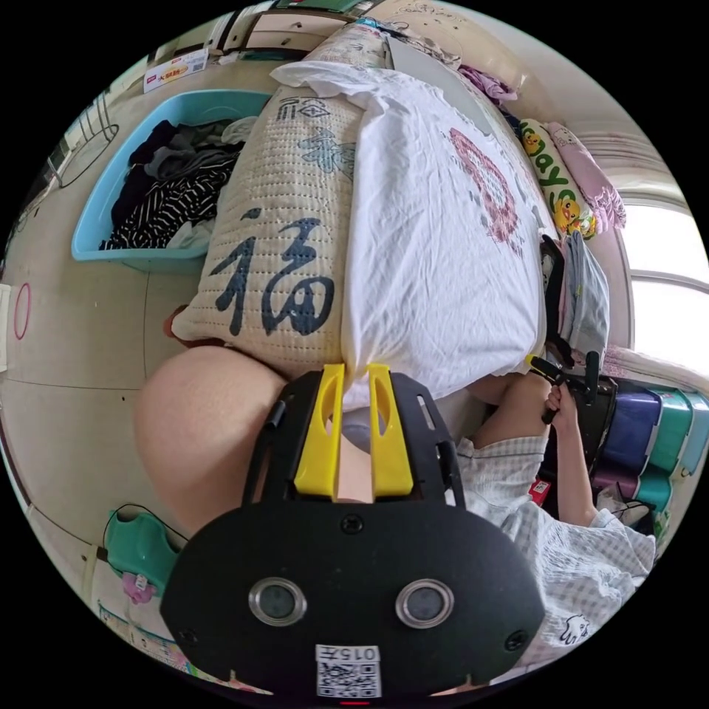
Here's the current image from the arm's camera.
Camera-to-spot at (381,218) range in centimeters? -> 18.3
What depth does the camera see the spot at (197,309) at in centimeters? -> 16.4
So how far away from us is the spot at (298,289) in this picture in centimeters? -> 16.2
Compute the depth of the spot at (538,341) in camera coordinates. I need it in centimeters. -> 50.2
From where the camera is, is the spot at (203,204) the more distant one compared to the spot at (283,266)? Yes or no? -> Yes
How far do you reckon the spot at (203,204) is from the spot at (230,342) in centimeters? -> 47.3
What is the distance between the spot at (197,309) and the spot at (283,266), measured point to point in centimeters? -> 9.9
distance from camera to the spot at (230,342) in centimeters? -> 17.9
